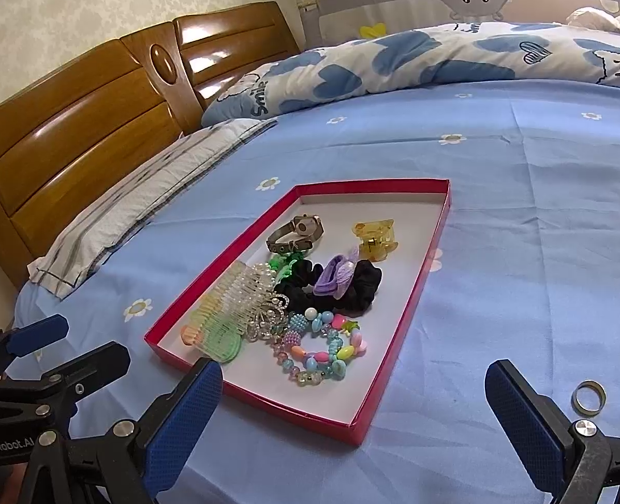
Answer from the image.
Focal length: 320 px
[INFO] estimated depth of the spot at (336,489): 136mm
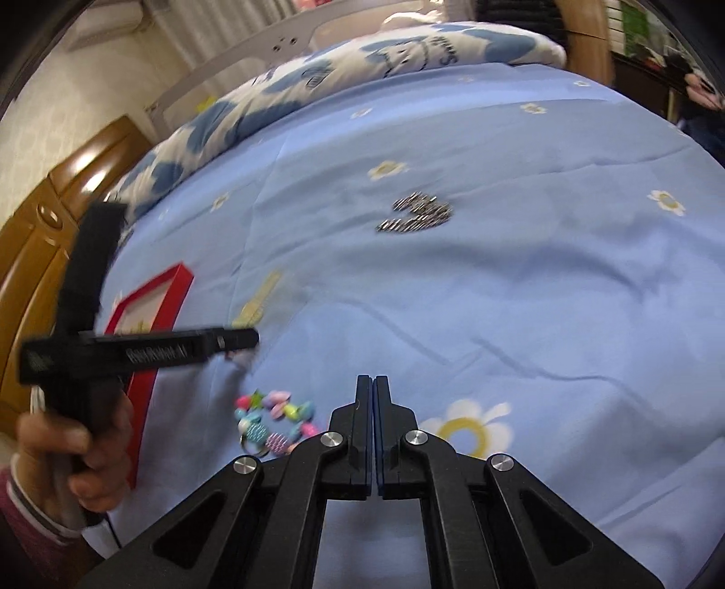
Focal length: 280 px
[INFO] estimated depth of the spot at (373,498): 115mm
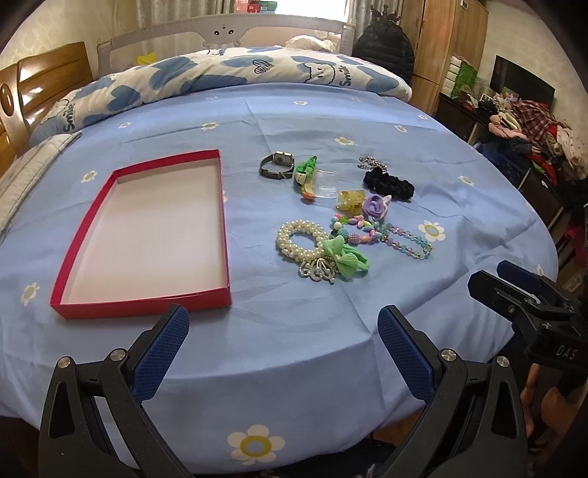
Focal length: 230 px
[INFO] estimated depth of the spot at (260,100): 649mm
